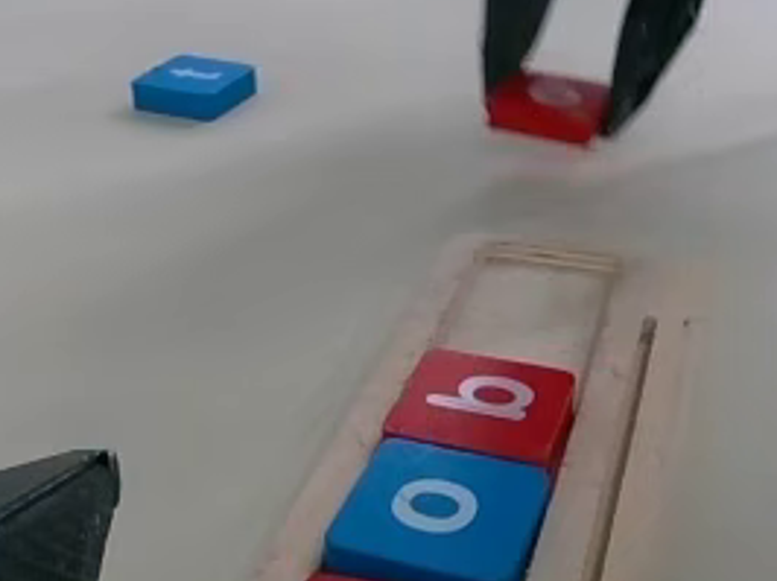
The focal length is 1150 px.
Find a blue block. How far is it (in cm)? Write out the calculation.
Pixel: (436, 521)
Endpoints: (345, 500), (534, 540)
Size in pixels = √((534 - 345)² + (540 - 500)²) = 193 px
Real size ≈ 3.2 cm
Distance = focal length × real size / size in pixels = 1150 × 3.2 / 193 = 19.1 cm
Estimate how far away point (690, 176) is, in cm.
32.0
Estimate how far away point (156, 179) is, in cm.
32.2
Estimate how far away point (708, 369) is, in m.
0.246
